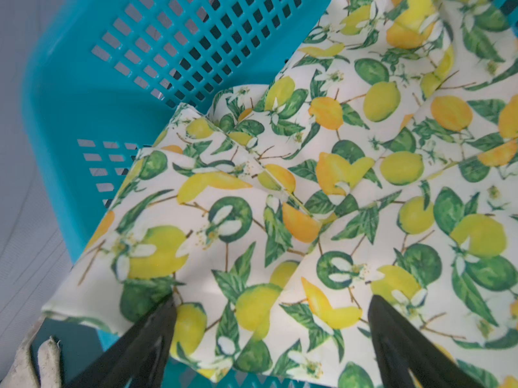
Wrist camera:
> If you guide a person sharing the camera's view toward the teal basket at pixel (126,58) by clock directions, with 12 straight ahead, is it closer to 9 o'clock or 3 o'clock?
9 o'clock
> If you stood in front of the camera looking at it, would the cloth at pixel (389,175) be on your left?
yes
